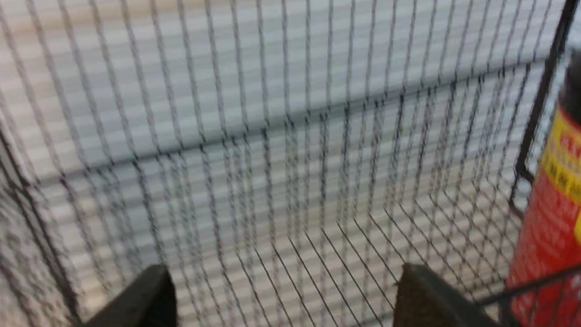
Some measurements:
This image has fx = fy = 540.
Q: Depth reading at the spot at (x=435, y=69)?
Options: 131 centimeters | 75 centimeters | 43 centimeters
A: 43 centimeters
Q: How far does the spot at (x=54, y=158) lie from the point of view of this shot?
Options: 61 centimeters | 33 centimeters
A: 33 centimeters
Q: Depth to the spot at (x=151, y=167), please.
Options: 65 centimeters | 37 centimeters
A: 37 centimeters
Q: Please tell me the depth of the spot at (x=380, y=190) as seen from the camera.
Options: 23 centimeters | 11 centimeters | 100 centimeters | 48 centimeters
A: 48 centimeters
